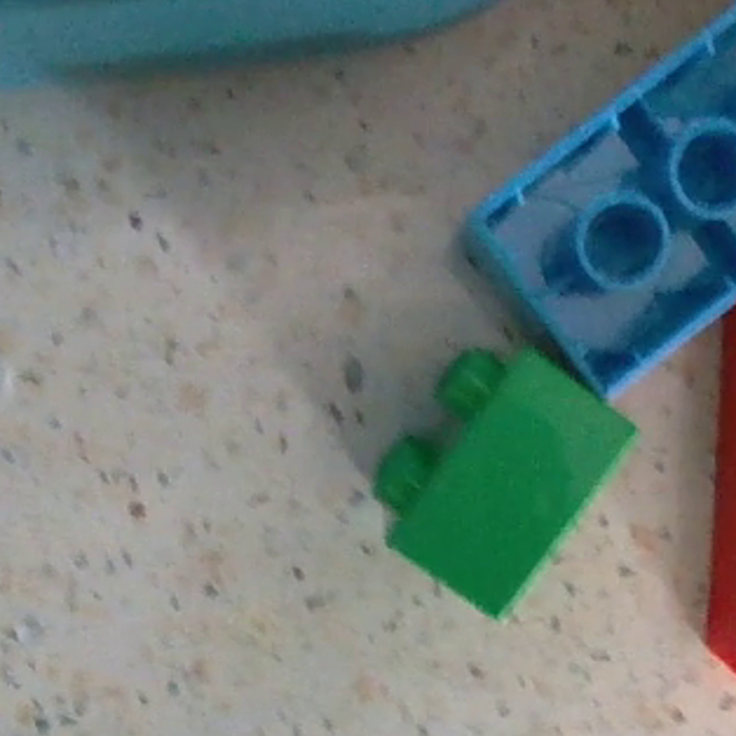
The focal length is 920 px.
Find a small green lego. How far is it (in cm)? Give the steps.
Location: (512, 476)
Edges: (423, 567), (566, 371)
Apparent span = √((566 − 423)² + (567 − 371)²) = 243 px
Physical span ≈ 3.2 cm
Distance = focal length × physical span / apparent span = 920 × 3.2 / 243 = 12.1 cm
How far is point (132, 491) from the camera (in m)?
0.147
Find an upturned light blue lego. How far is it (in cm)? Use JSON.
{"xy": [723, 146], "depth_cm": 12.5}
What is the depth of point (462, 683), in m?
0.154
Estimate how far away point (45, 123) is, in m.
0.140
